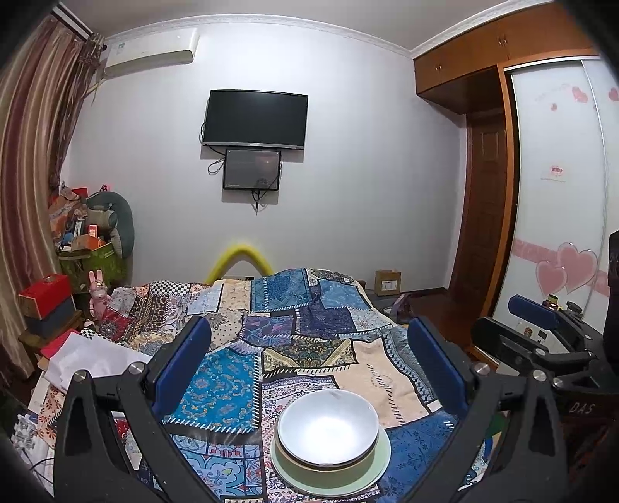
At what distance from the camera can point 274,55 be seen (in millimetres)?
1424

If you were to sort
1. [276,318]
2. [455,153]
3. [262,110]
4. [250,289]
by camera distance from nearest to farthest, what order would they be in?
[276,318]
[250,289]
[262,110]
[455,153]

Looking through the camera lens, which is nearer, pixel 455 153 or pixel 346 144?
pixel 346 144

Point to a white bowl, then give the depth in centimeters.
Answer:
(328, 426), 31.2 centimeters

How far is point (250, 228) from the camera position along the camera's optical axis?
1739 millimetres

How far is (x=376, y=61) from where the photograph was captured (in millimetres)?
1614

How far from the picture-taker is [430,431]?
1.021ft

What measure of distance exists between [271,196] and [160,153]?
0.943 meters

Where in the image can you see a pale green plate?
[381, 459]

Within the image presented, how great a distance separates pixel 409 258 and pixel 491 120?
5.541ft

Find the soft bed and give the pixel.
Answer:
[371, 372]

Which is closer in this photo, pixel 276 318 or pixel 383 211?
pixel 276 318

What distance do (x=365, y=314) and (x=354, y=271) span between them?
1.213 metres

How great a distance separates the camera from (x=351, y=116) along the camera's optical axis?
5.593 ft

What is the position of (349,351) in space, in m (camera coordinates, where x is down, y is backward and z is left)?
(0.269, -0.586, -0.104)

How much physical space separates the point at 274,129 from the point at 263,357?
1.505 metres

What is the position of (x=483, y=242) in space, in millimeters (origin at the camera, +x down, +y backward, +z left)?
(-70, -1843, -1666)

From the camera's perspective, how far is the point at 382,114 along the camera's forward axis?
1.758 metres

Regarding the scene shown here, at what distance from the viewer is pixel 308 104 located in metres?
1.605

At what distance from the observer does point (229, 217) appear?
1678mm
